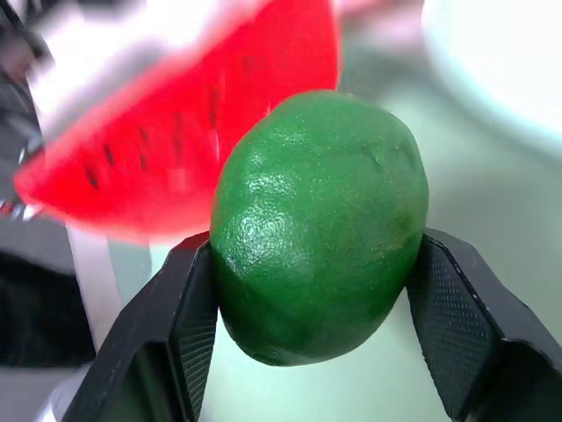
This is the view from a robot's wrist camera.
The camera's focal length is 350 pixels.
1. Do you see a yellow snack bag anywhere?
No
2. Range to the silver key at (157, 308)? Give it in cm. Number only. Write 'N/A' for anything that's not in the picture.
N/A
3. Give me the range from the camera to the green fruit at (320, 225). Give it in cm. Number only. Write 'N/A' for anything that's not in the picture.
7
